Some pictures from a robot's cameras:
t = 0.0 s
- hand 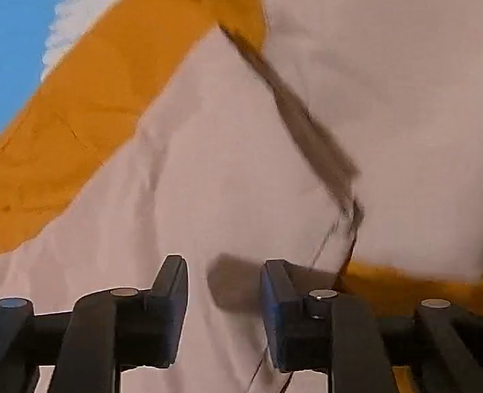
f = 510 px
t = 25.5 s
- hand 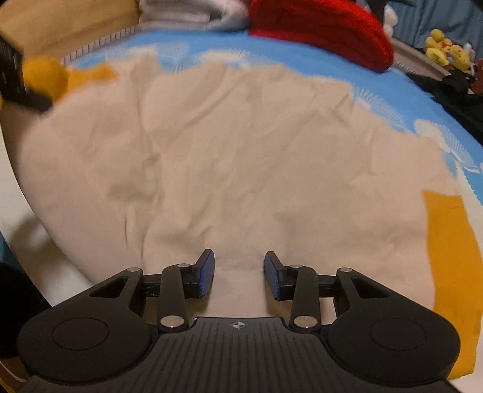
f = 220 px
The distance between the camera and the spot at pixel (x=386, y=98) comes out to 48.8 cm.
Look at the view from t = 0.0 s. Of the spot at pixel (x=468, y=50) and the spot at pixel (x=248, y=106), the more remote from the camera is the spot at pixel (x=248, y=106).
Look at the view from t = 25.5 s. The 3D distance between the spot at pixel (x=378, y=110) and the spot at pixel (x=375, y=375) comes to 55.6 cm.
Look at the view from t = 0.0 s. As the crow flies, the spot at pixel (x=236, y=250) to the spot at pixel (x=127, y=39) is 17.3 cm.
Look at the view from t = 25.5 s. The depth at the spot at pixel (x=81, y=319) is 4.9 cm.
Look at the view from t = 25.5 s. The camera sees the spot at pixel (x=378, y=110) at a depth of 42.7 cm.
